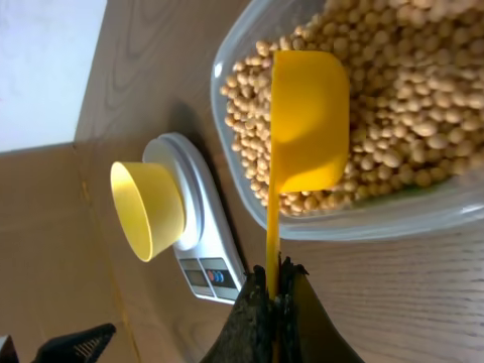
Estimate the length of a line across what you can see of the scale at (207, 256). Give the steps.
Physical size ≈ 21.6 cm
Edge pixels: (165, 134), (223, 302)
Apparent size = √((223 − 165)² + (302 − 134)²) = 178 px
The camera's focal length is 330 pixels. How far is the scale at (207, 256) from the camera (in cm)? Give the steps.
Distance = focal length × physical size ÷ apparent size = 330 × 21.6 ÷ 178 = 40.0 cm
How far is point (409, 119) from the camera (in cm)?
13.4
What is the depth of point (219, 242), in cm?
35.4
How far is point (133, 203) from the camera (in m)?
0.420
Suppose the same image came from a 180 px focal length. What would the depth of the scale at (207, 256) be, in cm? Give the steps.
Distance = focal length × physical size ÷ apparent size = 180 × 21.6 ÷ 178 = 21.8 cm
